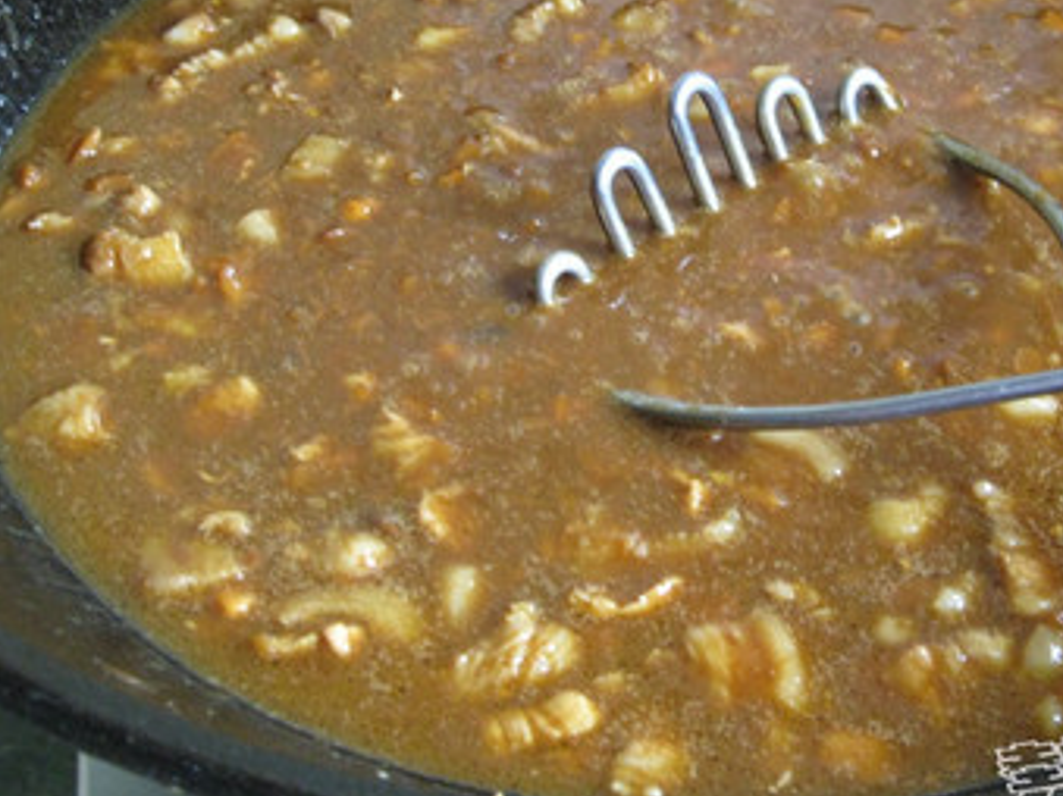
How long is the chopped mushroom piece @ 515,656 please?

0.022 m

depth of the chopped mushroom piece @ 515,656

0.448 m

